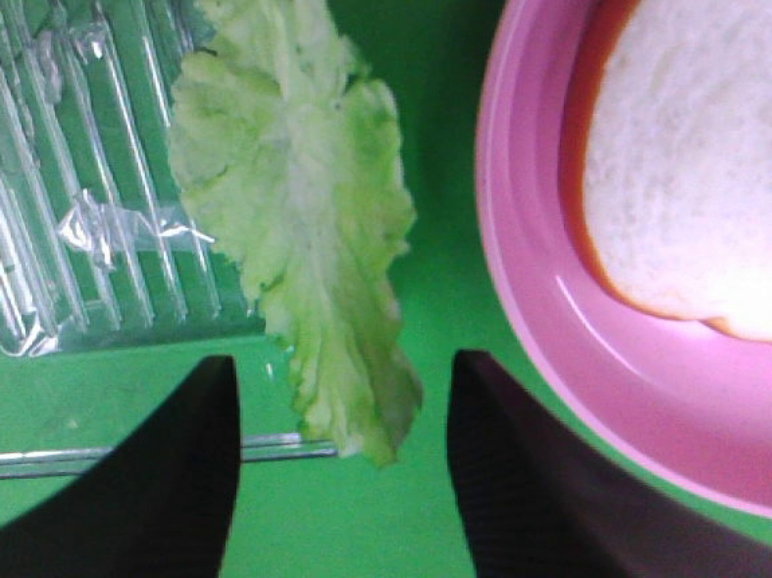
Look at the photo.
Question: fingertips—the bread at x=666, y=158 distance? No need to be exact.
Answer: 10 cm

Question: Measure the gap from the fingertips to the lettuce leaf at x=254, y=128. No need to be exact.
Answer: 8 cm

